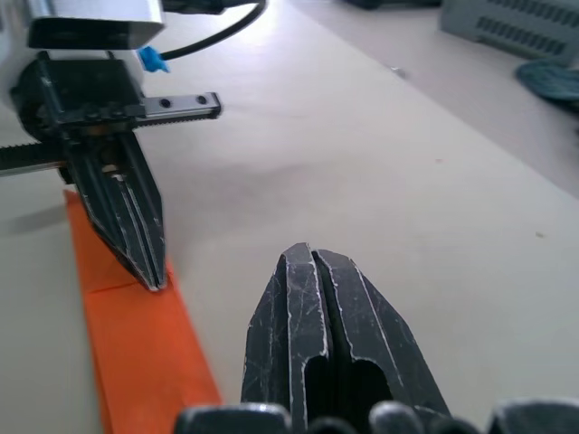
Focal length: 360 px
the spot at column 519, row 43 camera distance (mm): 464
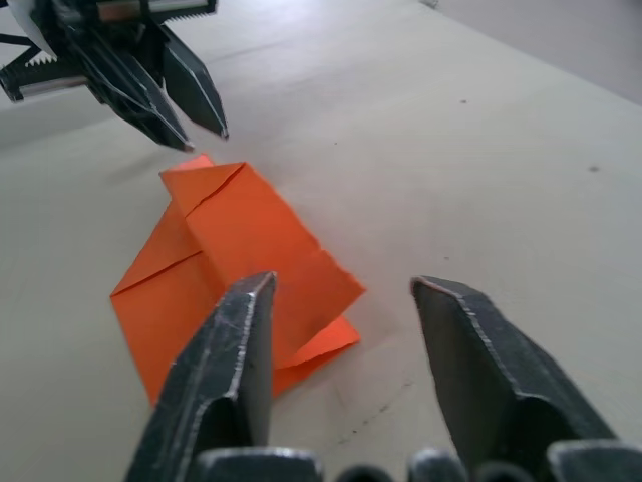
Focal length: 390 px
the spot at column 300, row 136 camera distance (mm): 239
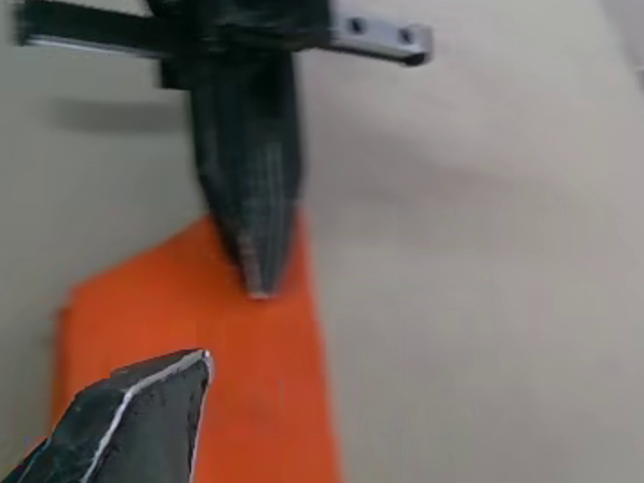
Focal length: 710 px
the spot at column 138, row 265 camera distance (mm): 202
